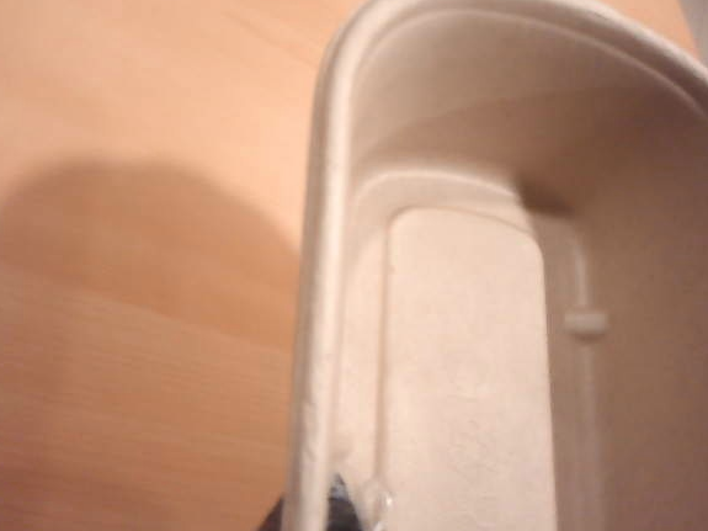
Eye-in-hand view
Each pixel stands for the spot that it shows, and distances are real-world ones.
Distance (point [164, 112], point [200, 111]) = 13mm.
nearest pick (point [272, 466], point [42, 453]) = Point [42, 453].
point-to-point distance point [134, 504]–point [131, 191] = 98mm.
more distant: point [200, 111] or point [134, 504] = Point [200, 111].
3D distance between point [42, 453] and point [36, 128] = 97mm.
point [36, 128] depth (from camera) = 177mm.
